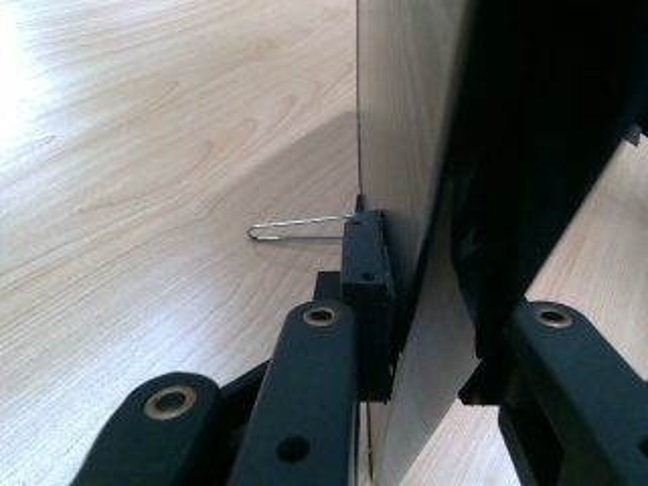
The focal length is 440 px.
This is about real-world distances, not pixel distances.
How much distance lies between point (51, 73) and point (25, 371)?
0.695ft

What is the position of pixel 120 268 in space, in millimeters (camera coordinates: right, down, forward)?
(-112, 14, 254)

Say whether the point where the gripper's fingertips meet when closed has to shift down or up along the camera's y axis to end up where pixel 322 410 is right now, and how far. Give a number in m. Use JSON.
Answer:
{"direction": "down", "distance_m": 0.019}

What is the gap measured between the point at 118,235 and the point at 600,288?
35.2 cm

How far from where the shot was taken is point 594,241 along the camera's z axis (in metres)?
0.366

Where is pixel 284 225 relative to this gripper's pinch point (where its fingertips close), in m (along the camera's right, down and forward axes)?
(-0.046, -0.013, 0.187)

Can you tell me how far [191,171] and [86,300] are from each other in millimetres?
106

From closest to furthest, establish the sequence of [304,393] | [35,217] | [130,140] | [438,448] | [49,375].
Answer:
[304,393] < [49,375] < [438,448] < [35,217] < [130,140]

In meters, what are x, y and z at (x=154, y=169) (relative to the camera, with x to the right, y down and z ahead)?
(-0.109, -0.048, 0.297)

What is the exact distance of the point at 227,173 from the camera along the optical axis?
0.310 metres

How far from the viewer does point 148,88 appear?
0.337 metres

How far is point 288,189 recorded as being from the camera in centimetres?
31.4

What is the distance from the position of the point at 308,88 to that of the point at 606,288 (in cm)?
30.1

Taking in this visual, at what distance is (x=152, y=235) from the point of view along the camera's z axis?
0.270m

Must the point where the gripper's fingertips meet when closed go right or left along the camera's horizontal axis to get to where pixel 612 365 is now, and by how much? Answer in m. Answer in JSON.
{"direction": "right", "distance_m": 0.022}

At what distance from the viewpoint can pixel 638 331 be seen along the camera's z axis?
12.63 inches

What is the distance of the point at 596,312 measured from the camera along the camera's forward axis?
1.052 ft

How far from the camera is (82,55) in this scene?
0.338 meters

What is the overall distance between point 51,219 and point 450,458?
26.0cm

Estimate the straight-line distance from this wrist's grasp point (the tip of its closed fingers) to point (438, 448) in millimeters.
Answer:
175

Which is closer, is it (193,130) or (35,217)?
(35,217)

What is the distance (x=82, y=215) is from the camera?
267 mm

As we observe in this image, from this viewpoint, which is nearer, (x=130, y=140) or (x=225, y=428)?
(x=225, y=428)

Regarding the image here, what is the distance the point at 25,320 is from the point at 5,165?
103 millimetres

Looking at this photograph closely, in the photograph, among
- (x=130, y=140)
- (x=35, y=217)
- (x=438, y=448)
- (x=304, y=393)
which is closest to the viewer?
(x=304, y=393)

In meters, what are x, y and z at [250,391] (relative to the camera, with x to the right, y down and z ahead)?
(-0.012, 0.024, 0.073)

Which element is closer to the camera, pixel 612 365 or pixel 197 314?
pixel 612 365
